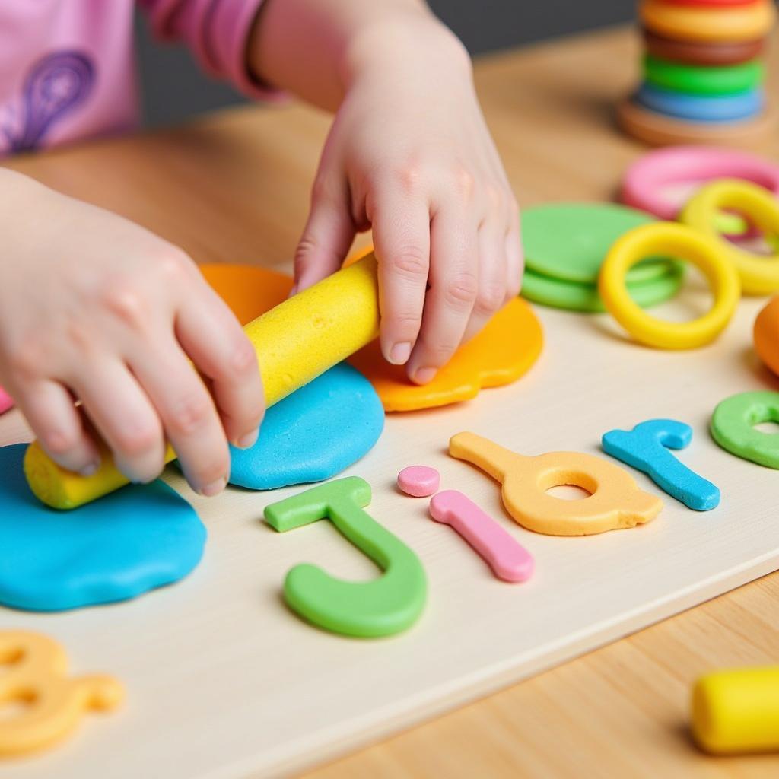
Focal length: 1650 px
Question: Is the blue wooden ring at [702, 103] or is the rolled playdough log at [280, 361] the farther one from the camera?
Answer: The blue wooden ring.

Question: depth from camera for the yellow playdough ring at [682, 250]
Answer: 0.626 meters.

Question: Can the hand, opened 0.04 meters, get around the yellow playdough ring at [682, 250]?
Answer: No.

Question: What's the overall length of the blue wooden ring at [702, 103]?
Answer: 0.060 meters.

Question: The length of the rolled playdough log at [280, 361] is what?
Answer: 0.126 meters.

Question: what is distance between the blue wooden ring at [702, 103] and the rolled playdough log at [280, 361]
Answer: 0.341 meters.

